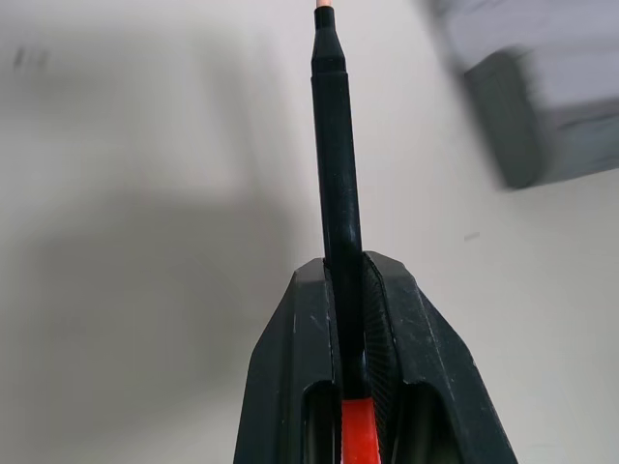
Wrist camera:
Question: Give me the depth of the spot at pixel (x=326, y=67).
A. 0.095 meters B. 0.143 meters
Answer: A.

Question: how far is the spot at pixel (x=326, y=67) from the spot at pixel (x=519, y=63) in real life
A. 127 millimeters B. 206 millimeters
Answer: A.

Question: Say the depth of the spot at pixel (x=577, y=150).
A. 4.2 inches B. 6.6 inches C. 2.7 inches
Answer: B.

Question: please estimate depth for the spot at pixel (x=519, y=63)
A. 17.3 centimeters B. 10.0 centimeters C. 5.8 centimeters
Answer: A.

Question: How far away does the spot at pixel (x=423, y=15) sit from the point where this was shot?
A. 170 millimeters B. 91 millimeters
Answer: A.

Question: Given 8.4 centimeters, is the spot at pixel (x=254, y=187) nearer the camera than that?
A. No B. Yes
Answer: A.

